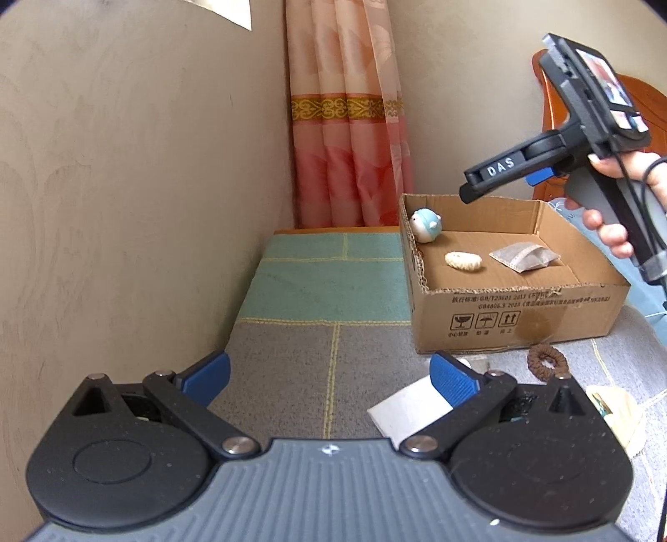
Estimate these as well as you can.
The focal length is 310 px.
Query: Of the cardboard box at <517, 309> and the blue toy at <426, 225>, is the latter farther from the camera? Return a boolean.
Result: True
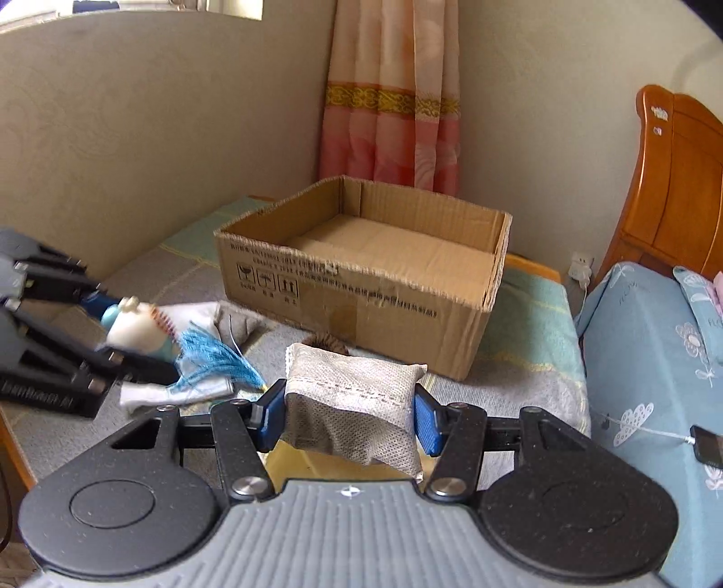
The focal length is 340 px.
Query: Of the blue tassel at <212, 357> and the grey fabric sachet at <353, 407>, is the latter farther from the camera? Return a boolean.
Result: False
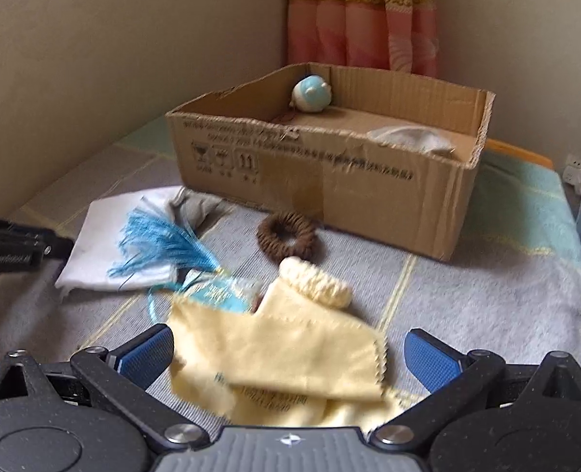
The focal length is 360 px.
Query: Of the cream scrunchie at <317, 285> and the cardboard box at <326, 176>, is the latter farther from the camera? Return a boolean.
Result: True
